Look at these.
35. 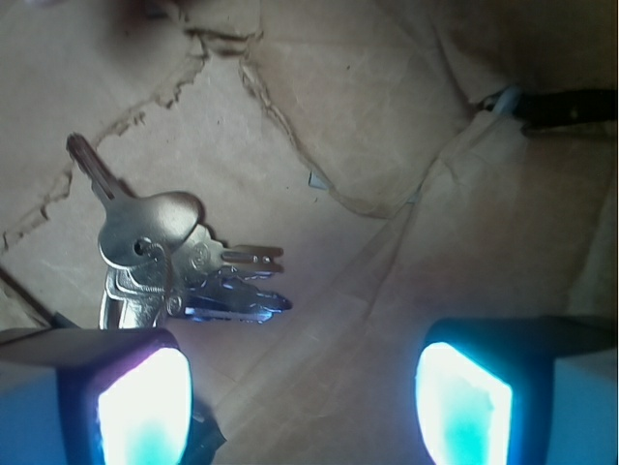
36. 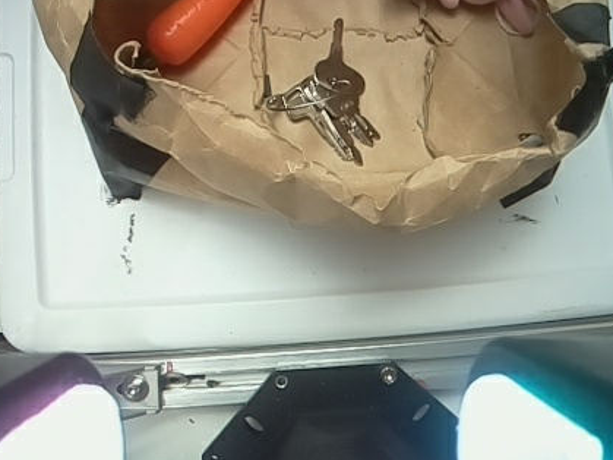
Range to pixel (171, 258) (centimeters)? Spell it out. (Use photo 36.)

Twenty-eight centimetres

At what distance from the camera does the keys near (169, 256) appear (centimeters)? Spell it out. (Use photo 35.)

Eleven centimetres

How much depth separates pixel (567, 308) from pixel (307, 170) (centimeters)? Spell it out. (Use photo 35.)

Five centimetres

